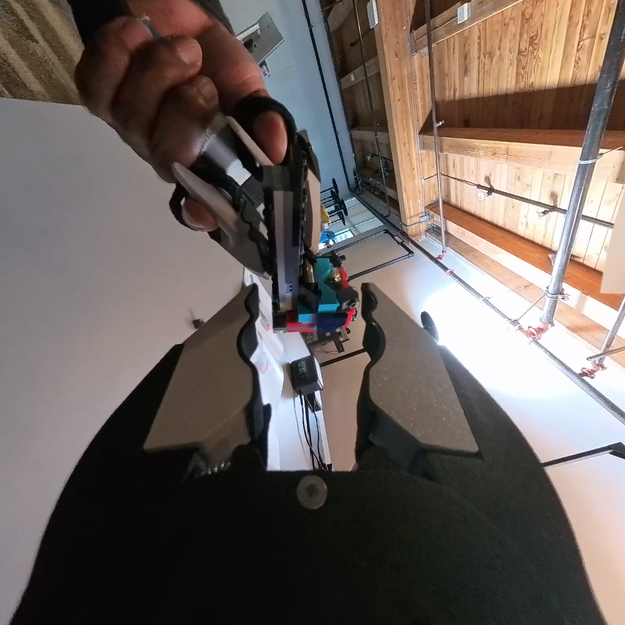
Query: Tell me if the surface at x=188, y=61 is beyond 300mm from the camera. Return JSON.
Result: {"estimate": false}
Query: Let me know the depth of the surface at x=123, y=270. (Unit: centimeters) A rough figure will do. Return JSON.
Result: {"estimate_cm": 21}
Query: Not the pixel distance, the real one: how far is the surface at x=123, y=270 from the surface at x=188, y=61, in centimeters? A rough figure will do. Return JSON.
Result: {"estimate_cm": 15}
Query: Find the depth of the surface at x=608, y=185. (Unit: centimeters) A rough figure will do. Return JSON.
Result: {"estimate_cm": 223}
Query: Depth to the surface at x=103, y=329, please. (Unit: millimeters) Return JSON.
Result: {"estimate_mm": 176}
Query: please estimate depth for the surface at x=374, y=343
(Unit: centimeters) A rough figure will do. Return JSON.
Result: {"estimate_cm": 10}
